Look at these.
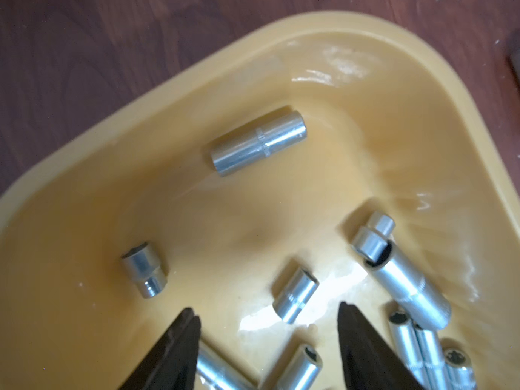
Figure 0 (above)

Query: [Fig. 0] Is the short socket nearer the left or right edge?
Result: Left.
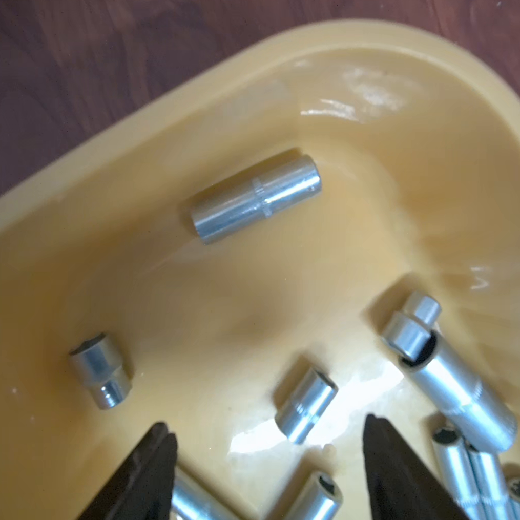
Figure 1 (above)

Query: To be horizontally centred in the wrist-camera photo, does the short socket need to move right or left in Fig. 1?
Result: Right.
